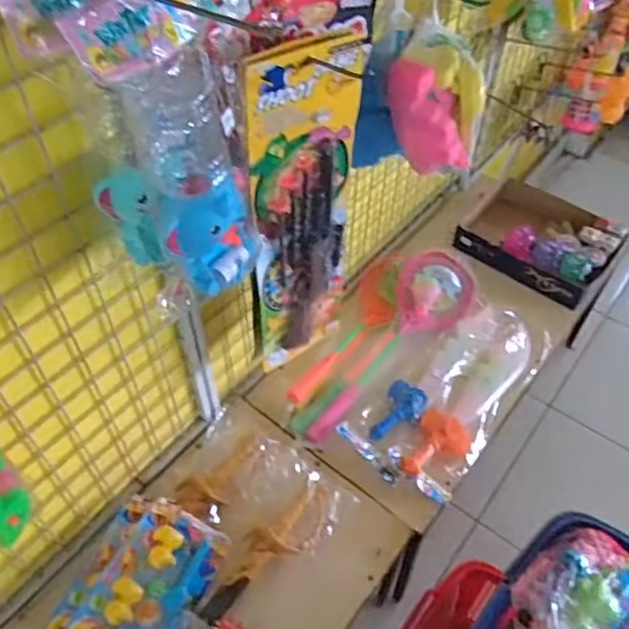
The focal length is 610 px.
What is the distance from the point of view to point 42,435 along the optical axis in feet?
2.559

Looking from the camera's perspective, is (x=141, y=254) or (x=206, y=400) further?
(x=206, y=400)

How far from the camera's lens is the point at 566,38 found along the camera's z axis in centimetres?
172.8

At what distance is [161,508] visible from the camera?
933 millimetres

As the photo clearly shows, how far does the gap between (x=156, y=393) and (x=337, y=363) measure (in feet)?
1.179

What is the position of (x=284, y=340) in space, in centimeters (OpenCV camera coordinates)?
(-4.6, 3.9, 93.0)

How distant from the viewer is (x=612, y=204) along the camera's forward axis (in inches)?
90.71

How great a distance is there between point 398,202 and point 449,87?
1.841ft

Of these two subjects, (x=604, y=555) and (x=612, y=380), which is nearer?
(x=604, y=555)

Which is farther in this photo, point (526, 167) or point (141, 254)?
point (526, 167)

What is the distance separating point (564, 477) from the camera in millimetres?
1535

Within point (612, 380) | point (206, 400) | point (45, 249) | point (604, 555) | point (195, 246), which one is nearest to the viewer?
point (195, 246)

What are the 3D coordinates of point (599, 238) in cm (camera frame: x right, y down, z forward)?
(62.0, -16.6, 133.2)

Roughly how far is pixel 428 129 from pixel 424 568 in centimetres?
100.3

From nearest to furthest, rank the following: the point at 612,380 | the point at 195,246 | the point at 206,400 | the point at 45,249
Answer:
the point at 195,246 < the point at 45,249 < the point at 206,400 < the point at 612,380

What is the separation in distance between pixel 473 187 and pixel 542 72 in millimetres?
445

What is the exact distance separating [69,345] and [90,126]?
0.912ft

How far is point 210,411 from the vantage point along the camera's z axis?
3.543 feet

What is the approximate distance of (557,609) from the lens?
662 millimetres

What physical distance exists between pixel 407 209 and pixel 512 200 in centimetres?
28.9

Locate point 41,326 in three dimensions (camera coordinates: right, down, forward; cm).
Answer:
(-30.8, 1.3, 69.2)

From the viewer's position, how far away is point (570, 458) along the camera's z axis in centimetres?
155.3

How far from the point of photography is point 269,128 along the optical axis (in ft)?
2.158
